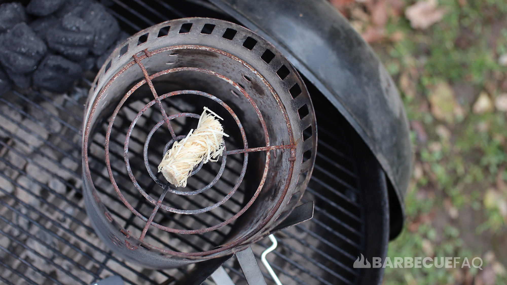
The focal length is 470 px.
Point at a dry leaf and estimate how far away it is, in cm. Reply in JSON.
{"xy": [444, 103], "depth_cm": 76.6}
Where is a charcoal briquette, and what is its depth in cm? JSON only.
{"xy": [101, 27], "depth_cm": 46.6}
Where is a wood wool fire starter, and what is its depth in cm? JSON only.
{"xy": [193, 149], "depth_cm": 38.8}
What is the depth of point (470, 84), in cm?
78.0
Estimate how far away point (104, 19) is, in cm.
46.9
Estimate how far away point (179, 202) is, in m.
0.53
